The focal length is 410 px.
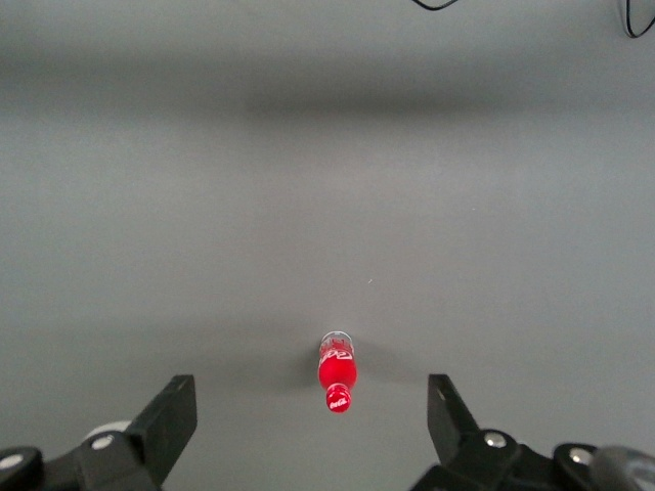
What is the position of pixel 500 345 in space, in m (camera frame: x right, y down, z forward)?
(0.265, 0.163, 0.646)

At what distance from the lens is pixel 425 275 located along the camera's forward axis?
63.4 cm

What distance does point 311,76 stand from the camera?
60.6 cm

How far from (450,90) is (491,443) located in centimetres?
59.5

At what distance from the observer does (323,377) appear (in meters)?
0.559

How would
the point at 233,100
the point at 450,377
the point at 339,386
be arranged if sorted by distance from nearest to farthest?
1. the point at 339,386
2. the point at 233,100
3. the point at 450,377

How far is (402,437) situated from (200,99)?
2.028 feet

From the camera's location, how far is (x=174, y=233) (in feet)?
2.059

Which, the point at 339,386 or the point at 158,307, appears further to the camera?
the point at 158,307

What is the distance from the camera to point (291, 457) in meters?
0.668

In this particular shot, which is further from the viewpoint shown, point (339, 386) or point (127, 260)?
point (127, 260)

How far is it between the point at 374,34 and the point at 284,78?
5.77 inches

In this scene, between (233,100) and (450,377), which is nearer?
(233,100)

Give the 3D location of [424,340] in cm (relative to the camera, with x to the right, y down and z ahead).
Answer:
(14.3, 15.5, 64.4)

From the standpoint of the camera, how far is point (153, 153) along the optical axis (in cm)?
61.6

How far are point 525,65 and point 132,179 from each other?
613mm

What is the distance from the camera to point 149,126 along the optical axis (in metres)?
0.612

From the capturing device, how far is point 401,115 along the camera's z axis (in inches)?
24.12

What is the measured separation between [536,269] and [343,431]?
40.0 cm

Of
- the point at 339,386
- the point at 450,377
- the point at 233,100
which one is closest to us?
the point at 339,386

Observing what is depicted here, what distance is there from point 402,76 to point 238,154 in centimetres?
27.3

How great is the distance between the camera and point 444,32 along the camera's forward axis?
1.963 ft

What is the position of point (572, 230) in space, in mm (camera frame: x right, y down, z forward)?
(366, -18, 626)
